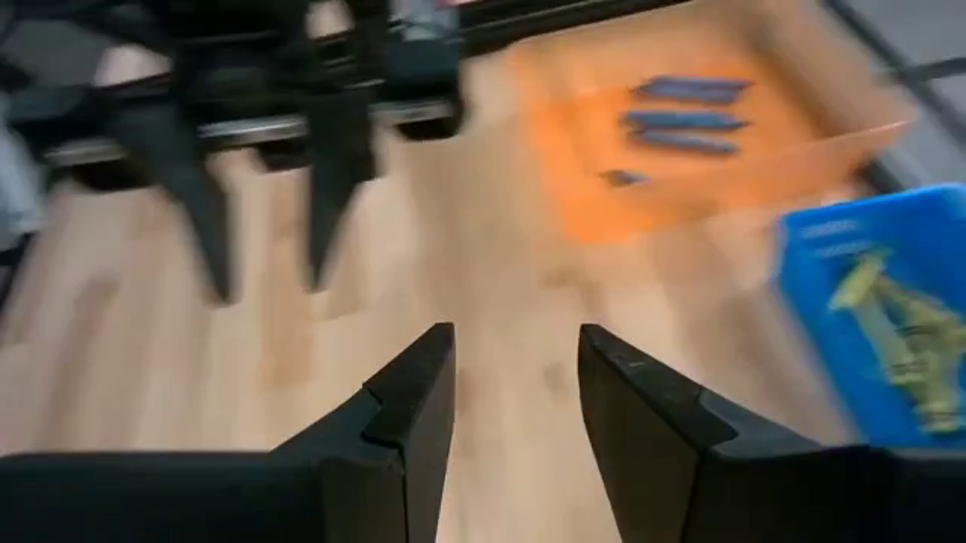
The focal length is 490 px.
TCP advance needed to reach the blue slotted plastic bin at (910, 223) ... 22.2 cm.
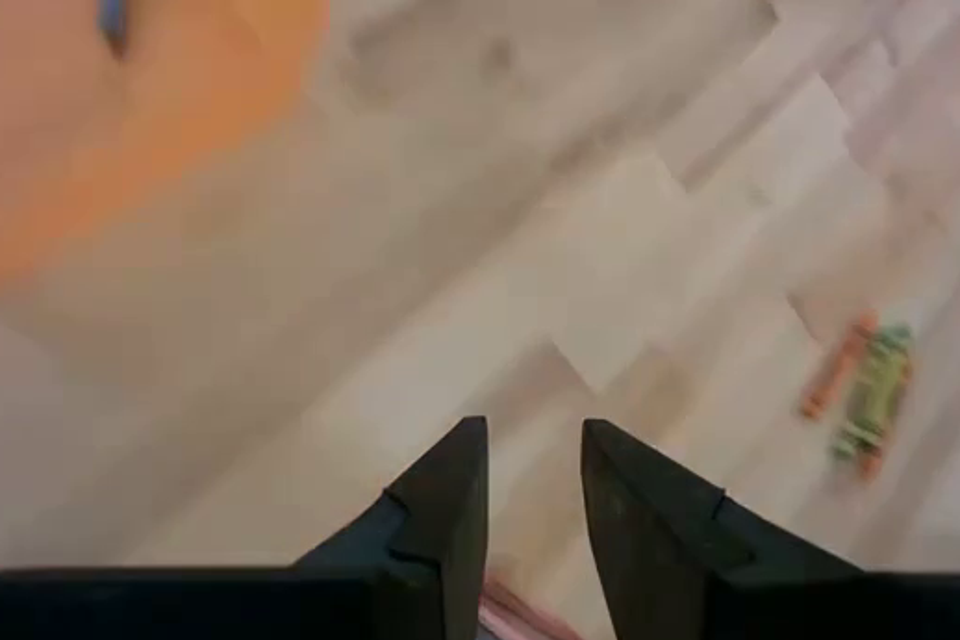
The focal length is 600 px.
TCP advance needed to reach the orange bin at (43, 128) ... 16.1 cm.
